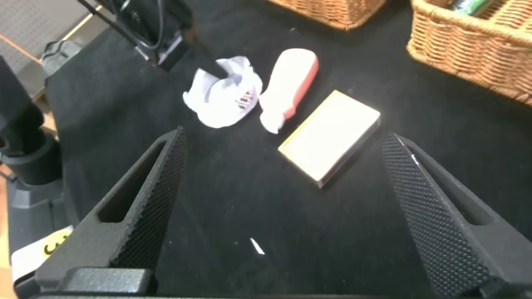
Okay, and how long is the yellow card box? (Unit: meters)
I'd put the yellow card box at 0.096 m.
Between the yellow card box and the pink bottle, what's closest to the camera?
The yellow card box is closer to the camera.
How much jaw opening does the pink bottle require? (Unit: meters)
Best guess: 0.049 m.
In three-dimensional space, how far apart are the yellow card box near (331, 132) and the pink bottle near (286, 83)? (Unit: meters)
Around 0.088 m.
